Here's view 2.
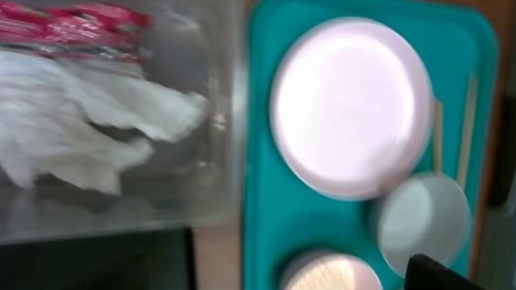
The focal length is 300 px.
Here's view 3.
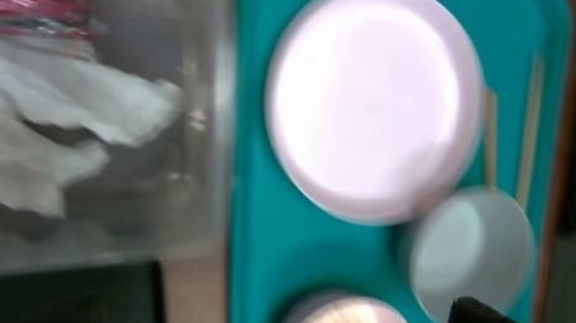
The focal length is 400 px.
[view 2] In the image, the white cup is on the right.
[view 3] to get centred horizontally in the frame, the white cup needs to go left.
